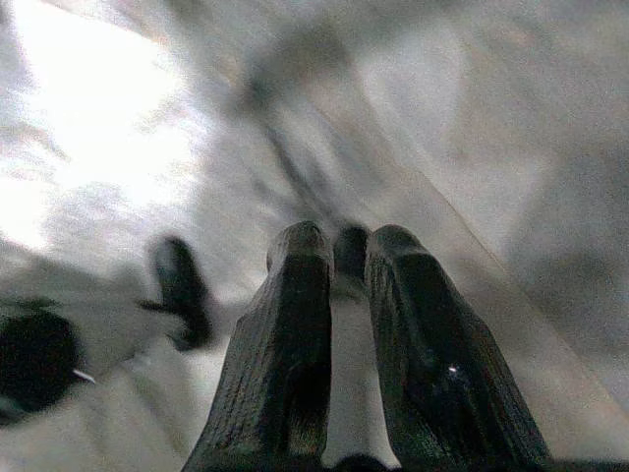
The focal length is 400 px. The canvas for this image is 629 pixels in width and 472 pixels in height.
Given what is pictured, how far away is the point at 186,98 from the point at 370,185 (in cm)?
32.5

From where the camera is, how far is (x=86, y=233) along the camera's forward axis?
2.228 feet

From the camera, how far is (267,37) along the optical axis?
0.616 m

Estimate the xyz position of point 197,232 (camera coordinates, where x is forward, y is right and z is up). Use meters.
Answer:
(0.657, -0.196, -0.001)

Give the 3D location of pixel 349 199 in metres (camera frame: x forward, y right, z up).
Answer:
(0.636, 0.054, 0.052)

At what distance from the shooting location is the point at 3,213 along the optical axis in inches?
27.38

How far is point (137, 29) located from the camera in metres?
0.633

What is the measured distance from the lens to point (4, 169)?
2.247 ft

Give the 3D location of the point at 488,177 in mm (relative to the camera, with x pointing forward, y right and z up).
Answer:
(620, 270, 85)

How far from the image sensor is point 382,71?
61.4 cm

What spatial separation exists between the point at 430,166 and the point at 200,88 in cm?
38.5

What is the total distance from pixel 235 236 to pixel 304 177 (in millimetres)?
148

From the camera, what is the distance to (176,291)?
65.8 cm

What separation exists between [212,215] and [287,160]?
0.498 feet

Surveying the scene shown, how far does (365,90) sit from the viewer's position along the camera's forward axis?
24.37 inches

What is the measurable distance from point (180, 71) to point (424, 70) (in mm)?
383

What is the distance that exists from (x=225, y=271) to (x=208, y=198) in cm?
12.4

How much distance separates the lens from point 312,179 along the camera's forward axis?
2.082ft
